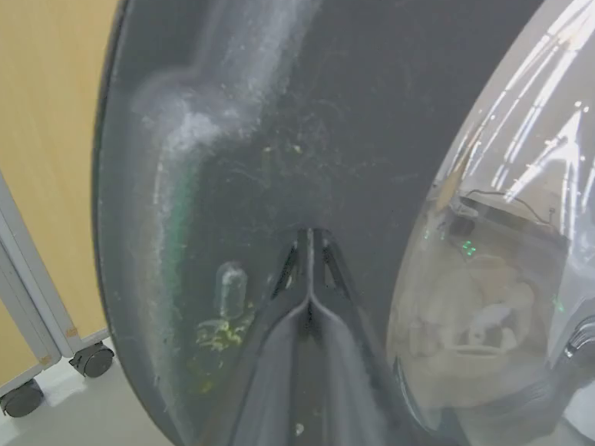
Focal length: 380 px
The estimated depth of point (x=14, y=143) from the camera is 0.538 m.
For point (x=90, y=403) versus point (x=18, y=176), the deeper object is point (x=90, y=403).
In camera coordinates, point (x=31, y=86) has a depth of 0.521 m.
From where the picture was taken, point (x=18, y=257) is about 0.601 m away.
The z-distance from the camera to point (x=79, y=37) is 0.527 m.
Measured point to point, point (x=14, y=143) and point (x=31, y=86) are 0.084 m apart.
The camera sees point (x=5, y=425) at a depth of 0.668 m.
A string stretched from point (x=5, y=425) to point (x=18, y=257) would measure 0.322 m.
